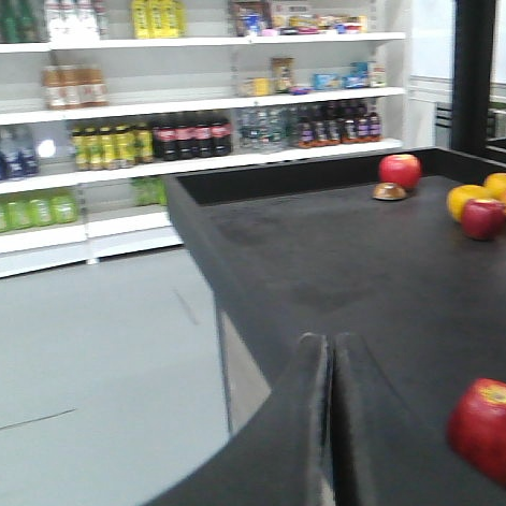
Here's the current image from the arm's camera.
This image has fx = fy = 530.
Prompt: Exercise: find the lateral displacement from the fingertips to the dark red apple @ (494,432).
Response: It comes to 5.1 in to the right.

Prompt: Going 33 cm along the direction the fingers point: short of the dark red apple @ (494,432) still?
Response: No.

